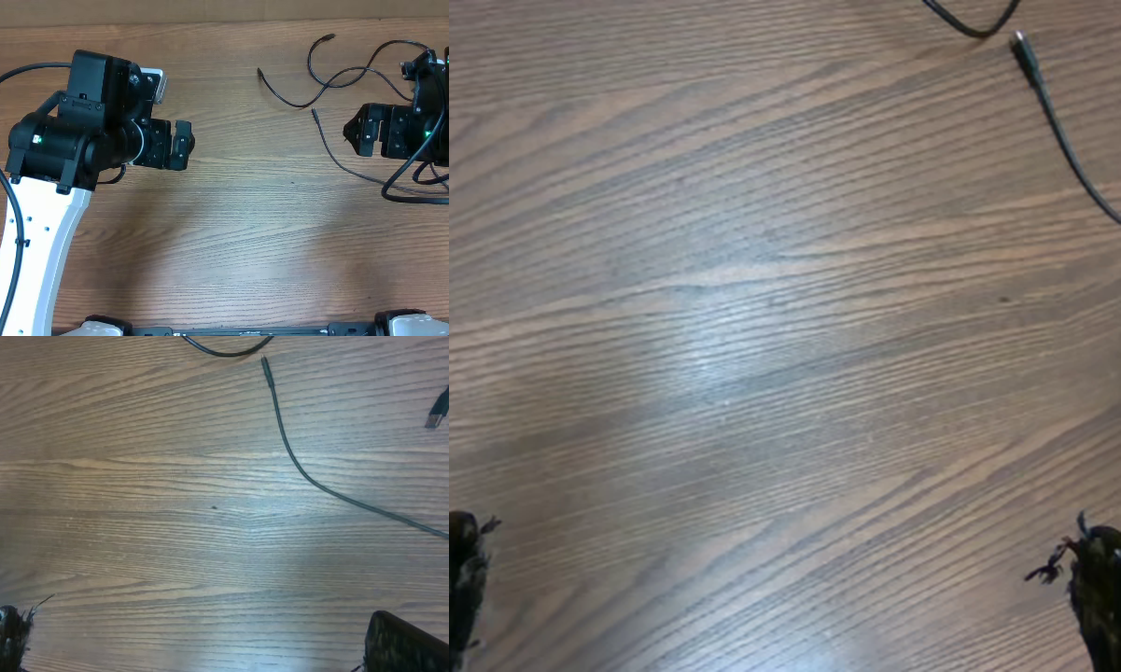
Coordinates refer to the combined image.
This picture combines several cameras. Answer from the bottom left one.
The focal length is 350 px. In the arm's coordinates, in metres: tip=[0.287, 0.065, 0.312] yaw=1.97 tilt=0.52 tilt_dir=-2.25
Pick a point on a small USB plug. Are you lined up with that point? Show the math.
Small USB plug: pixel (438, 417)
Where the gripper would land: (274, 536)
Gap right in the picture ≈ 0.173 m
Gap up in the picture ≈ 0.130 m
Picture right, in the arm's axes = (cos(yaw), sin(yaw)) = (cos(1.97), sin(1.97)) = (-0.389, 0.921)
Picture up, in the arm's axes = (-sin(yaw), cos(yaw)) = (-0.921, -0.389)
Move = gap right × picture right + gap up × picture up = 0.173 × (-0.389, 0.921) + 0.130 × (-0.921, -0.389) = (-0.187, 0.109) m
Target = tip + move = (0.287, 0.065) + (-0.187, 0.109) = (0.100, 0.174) m
Distance to move = √((-0.187)² + 0.109²) = 0.216 m
Lined up (within 0.02 m)? 0.216 ≥ 0.02, so no
